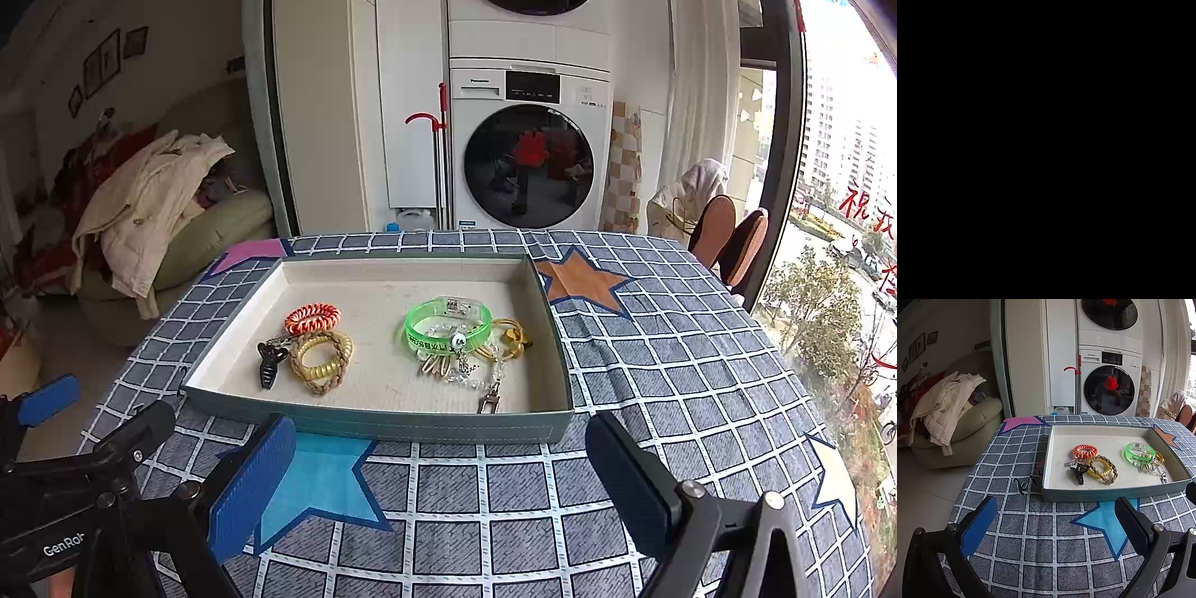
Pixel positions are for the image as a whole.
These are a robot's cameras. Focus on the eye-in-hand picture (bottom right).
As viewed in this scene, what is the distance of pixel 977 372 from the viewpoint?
1085 millimetres

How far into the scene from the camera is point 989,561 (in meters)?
0.137

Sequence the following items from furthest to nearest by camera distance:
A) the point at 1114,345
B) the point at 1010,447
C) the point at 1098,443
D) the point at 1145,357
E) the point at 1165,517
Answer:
the point at 1145,357
the point at 1114,345
the point at 1010,447
the point at 1098,443
the point at 1165,517

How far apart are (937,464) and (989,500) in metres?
1.246

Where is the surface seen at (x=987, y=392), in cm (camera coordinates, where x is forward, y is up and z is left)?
(110.5, 49.2, 52.3)

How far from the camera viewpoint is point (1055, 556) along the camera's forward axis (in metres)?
0.141

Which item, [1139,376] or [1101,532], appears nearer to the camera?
[1101,532]

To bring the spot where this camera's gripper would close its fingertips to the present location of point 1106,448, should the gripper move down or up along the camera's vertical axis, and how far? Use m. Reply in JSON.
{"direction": "up", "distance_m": 0.043}

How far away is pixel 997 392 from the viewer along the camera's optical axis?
1.109 metres

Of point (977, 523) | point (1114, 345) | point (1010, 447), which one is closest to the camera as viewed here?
point (977, 523)

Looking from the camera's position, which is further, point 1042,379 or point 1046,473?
point 1042,379

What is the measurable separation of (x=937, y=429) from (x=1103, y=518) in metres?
1.007

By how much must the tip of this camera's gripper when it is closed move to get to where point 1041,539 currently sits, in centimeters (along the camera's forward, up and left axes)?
(3.3, -7.9, 1.7)

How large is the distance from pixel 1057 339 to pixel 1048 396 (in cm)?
55.0

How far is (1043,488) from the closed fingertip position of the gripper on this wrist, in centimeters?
6.9

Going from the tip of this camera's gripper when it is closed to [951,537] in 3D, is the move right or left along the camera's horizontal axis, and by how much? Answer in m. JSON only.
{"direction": "left", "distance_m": 0.060}

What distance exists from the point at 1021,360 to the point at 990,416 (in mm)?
453

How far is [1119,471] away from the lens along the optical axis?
24.8 centimetres

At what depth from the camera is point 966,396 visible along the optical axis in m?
0.875

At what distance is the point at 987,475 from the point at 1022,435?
165mm

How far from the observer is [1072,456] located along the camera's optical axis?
0.973 feet

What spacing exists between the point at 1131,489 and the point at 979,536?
7.92 inches

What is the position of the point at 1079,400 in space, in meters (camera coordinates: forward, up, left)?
(1.119, 0.406, -0.270)

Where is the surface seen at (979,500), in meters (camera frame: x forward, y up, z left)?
(0.226, -0.092, 0.123)

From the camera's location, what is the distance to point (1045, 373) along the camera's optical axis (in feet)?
3.063

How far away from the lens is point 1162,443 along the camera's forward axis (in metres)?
0.273

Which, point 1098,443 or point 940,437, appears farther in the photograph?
point 940,437
